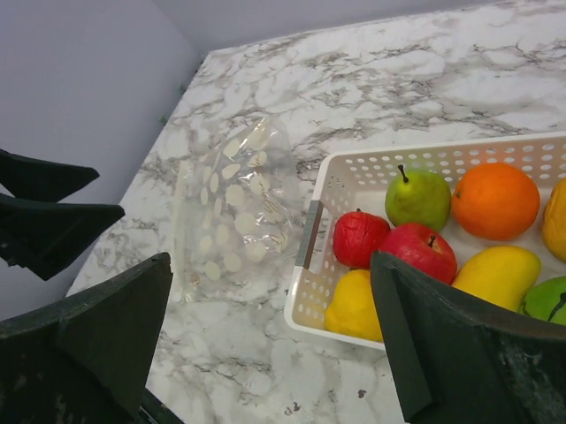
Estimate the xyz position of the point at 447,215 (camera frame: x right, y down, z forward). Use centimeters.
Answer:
(17.0, 0.1, 36.4)

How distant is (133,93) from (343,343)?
0.75m

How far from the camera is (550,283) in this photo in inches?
10.46

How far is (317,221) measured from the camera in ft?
1.29

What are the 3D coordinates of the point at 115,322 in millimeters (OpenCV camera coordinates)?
(-49, 31, 99)

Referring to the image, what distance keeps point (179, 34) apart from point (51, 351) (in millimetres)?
985

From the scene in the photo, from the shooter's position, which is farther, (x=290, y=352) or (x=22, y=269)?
(x=22, y=269)

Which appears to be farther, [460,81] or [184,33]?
[184,33]

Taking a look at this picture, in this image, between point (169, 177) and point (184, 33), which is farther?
point (184, 33)

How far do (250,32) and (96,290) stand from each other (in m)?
0.82

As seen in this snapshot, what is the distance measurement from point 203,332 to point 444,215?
0.36 metres

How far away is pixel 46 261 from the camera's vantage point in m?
0.29

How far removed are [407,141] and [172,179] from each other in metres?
0.47

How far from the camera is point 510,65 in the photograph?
44.4 centimetres

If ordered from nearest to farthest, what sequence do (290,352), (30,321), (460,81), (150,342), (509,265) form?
1. (30,321)
2. (150,342)
3. (509,265)
4. (290,352)
5. (460,81)

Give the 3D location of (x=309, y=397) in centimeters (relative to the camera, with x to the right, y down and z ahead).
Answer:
(2.6, 20.7, 38.8)

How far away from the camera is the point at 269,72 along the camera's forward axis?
28.14 inches

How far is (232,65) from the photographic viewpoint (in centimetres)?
80.6

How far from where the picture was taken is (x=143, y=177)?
0.78m

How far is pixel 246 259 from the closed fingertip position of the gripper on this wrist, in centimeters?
32.3

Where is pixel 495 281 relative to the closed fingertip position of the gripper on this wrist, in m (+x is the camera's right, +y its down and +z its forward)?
(0.187, 0.038, 0.147)

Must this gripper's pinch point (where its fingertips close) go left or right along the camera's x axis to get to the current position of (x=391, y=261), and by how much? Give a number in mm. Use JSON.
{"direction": "right", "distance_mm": 44}

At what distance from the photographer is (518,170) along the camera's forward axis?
0.32 meters

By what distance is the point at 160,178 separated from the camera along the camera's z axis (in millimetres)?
743

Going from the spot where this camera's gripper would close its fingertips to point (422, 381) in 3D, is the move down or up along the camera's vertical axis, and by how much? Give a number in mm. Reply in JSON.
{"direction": "down", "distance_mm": 26}

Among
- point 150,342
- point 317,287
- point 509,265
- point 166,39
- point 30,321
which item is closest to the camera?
point 30,321

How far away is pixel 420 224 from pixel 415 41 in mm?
357
